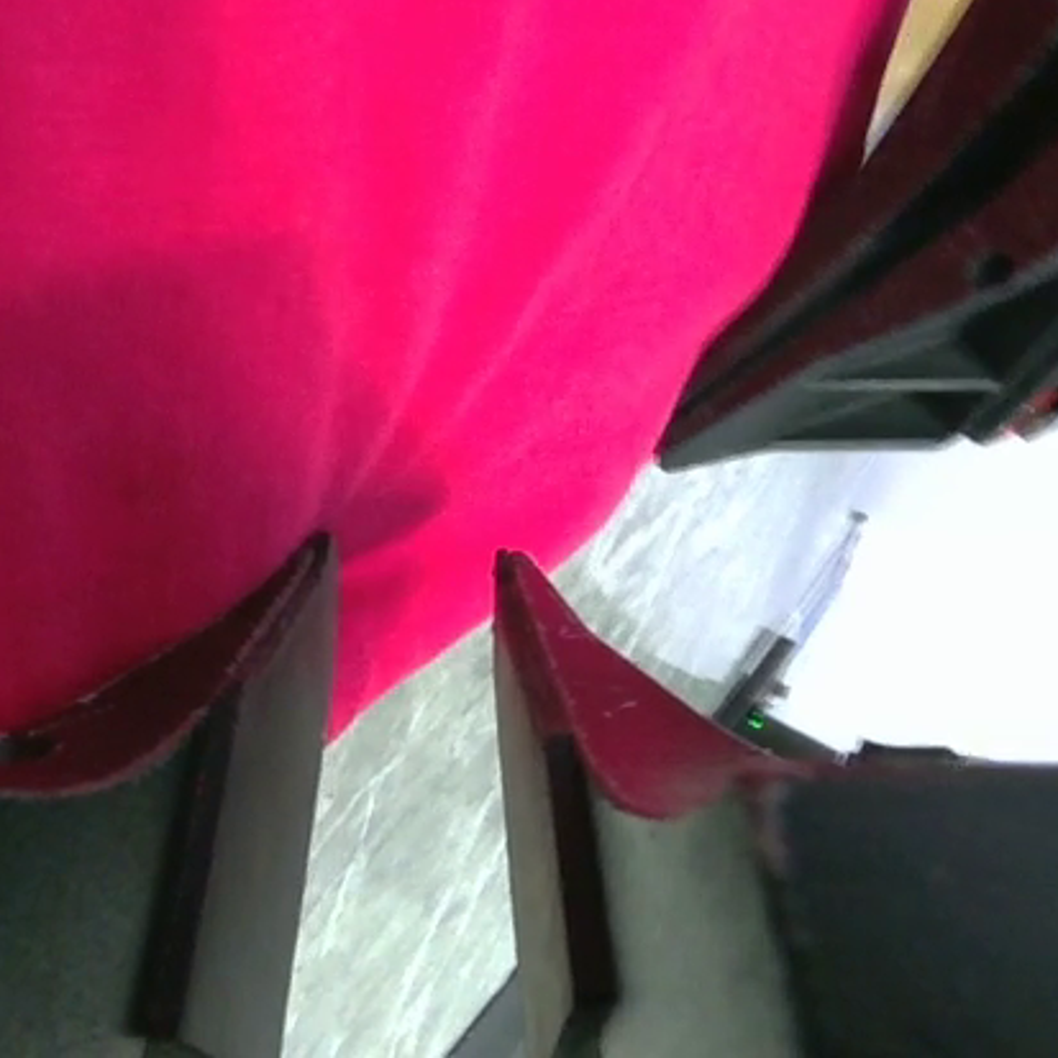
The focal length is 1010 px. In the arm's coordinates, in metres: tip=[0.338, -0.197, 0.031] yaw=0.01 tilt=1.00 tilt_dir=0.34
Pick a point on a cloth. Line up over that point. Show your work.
Cloth: at (144, 206)
Where the gripper would land: (370, 548)
Offset right in the picture: about -0.033 m
Offset up in the picture: about 0.065 m
Picture right, in the arm's axes = (cos(yaw), sin(yaw)) = (cos(0.01), sin(0.01)) = (1.000, 0.010)
Picture up, in the arm's axes = (-sin(yaw), cos(yaw)) = (-0.010, 1.000)
Move = offset right * picture right + offset up * picture up = -0.033 * (1.000, 0.010) + 0.065 * (-0.010, 1.000) = (-0.034, 0.065) m
New position = tip + move = (0.338, -0.197) + (-0.034, 0.065) = (0.304, -0.132) m
Distance to move = sqrt((-0.034)^2 + 0.065^2) = 0.073 m
Lined up before the move (within 0.02 m)? 0.073 >= 0.02, so no
